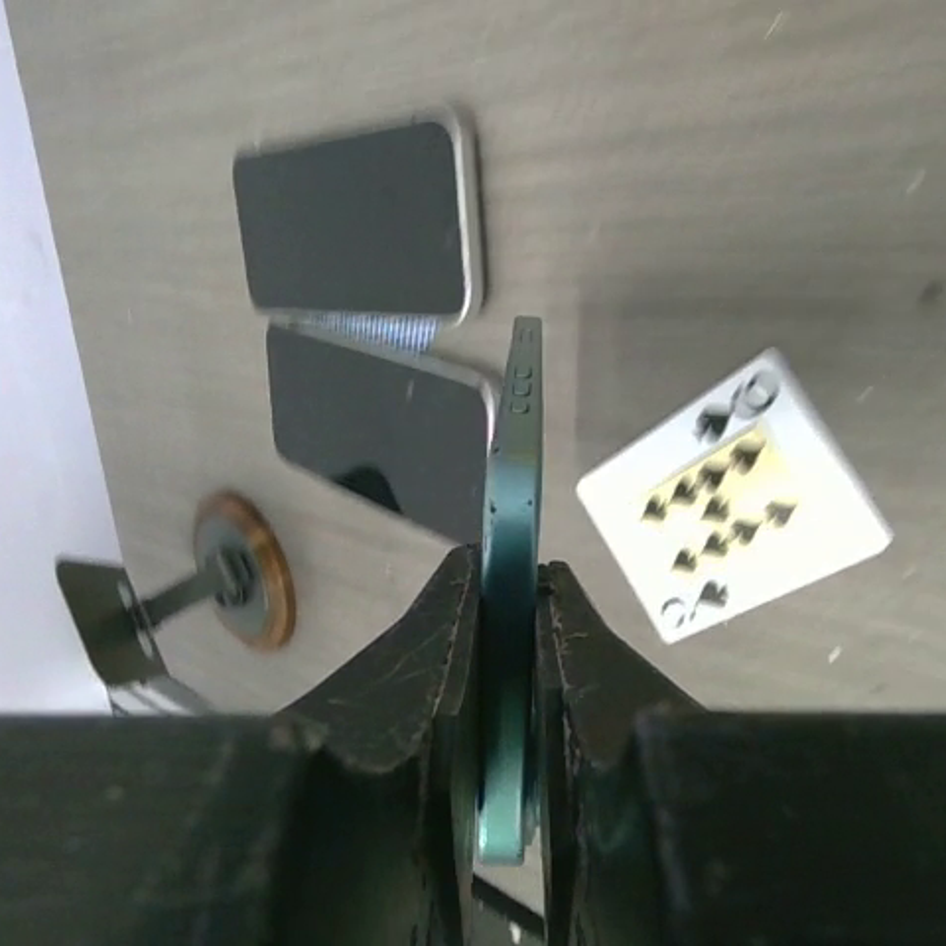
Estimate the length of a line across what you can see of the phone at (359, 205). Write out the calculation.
Actual size ≈ 6.6 cm
Endpoints: (349, 134), (374, 312)
Size in the image = √((374 - 349)² + (312 - 134)²) = 180 px
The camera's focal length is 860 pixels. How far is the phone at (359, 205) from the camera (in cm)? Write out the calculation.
Depth = focal length · actual size / size in the image = 860 · 6.6 / 180 = 31.5 cm
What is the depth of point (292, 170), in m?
0.344
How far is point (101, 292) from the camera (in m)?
0.505
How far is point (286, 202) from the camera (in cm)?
35.1
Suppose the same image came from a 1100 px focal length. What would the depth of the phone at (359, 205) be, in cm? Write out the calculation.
Depth = focal length · actual size / size in the image = 1100 · 6.6 / 180 = 40.3 cm
